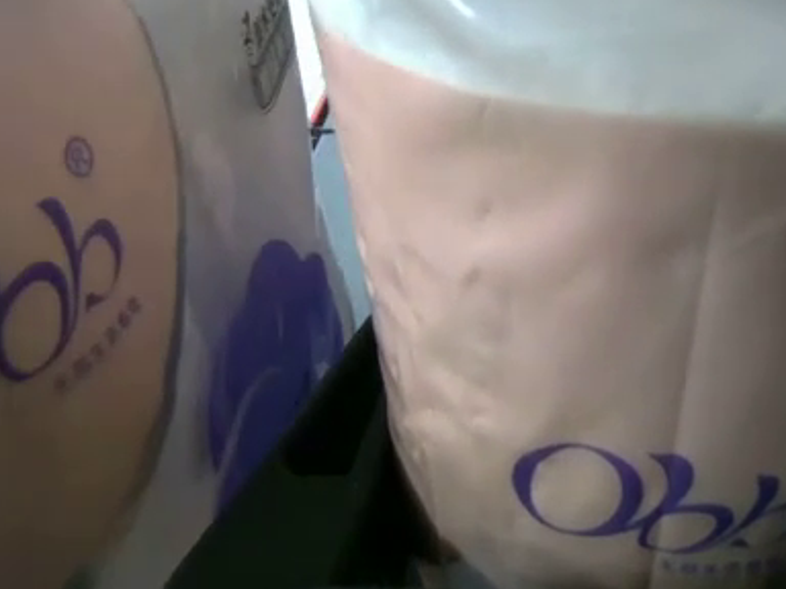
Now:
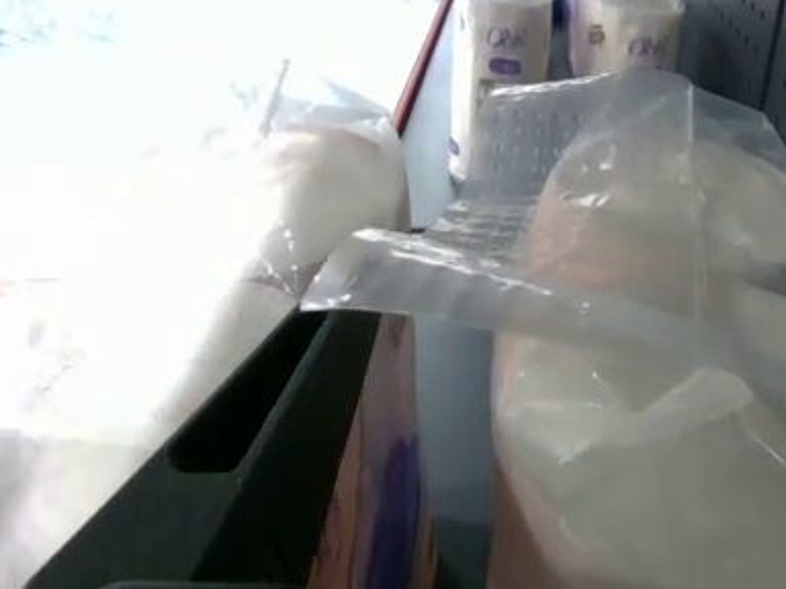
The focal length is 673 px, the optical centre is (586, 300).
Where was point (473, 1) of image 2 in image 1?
out of view
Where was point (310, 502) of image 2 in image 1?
on the gripper
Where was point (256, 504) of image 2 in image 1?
on the gripper
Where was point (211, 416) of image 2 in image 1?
on the gripper
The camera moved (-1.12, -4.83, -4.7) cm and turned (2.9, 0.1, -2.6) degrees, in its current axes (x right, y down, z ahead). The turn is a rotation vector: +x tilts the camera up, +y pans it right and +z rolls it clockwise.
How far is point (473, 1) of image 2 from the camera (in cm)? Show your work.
In image 1: out of view, so can't triangulate
Estimated depth ≈ 49.2 cm
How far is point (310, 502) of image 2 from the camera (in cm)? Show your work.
In image 1: it moves with the camera, so can't triangulate
Estimated depth ≈ 9.2 cm
